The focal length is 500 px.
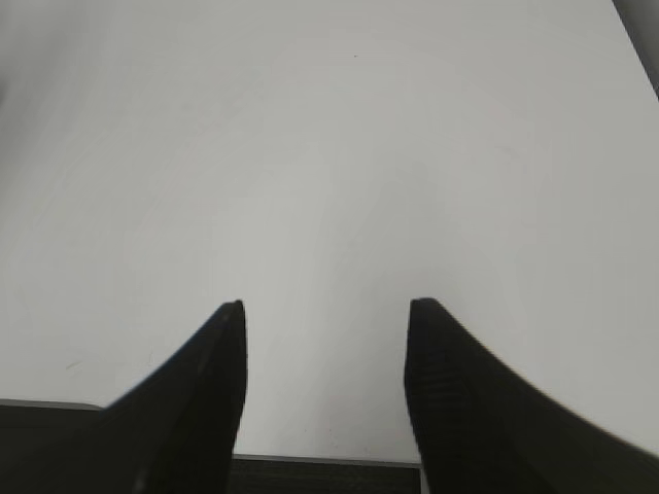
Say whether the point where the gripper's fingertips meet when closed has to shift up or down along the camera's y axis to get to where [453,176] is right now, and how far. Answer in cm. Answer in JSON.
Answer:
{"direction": "up", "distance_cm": 7.1}

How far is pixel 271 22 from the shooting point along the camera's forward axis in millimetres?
565

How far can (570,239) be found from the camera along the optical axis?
40.2 centimetres

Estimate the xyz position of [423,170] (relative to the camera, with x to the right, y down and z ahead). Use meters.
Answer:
(0.081, -0.051, 0.445)

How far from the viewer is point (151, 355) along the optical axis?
0.352m

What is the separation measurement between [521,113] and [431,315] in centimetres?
42.5

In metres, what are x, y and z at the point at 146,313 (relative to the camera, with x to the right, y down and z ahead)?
(-0.135, 0.062, 0.369)

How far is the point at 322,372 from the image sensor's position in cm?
34.5

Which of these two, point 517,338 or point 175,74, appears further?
point 175,74

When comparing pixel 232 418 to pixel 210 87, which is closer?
pixel 232 418

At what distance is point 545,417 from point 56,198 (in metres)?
0.443

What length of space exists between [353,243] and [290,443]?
155 mm

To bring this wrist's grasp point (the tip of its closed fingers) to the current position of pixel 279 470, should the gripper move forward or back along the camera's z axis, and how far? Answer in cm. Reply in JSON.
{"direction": "forward", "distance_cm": 19.0}

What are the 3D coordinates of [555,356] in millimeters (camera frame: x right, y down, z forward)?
(154, 88, 350)

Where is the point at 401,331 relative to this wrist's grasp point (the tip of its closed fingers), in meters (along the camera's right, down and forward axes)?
(0.051, 0.049, 0.240)

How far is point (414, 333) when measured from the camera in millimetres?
112

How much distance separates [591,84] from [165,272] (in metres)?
0.437

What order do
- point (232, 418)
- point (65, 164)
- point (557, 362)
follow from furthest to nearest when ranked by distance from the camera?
point (65, 164)
point (557, 362)
point (232, 418)

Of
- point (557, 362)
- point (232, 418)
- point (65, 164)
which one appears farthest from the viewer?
point (65, 164)

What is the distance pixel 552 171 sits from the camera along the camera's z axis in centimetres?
44.1

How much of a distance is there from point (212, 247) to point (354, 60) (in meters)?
0.259

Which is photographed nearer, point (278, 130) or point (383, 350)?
point (383, 350)

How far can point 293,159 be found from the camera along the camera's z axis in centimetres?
45.4

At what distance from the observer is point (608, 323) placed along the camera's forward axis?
14.27 inches

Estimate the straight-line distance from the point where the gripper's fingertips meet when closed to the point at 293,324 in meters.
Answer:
0.249

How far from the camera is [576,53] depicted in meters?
0.531

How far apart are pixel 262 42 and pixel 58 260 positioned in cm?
30.4
